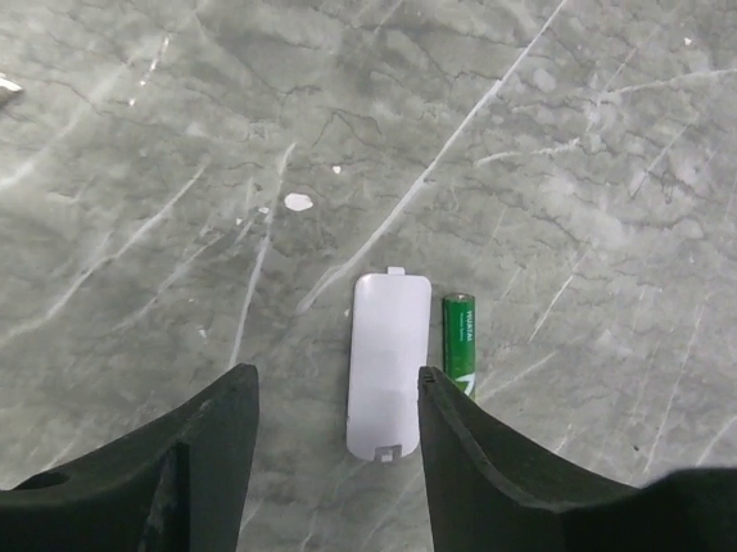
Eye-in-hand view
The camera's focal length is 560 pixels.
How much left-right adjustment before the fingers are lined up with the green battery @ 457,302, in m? Roughly 0.039m right.
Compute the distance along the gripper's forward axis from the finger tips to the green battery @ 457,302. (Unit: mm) 40mm more.
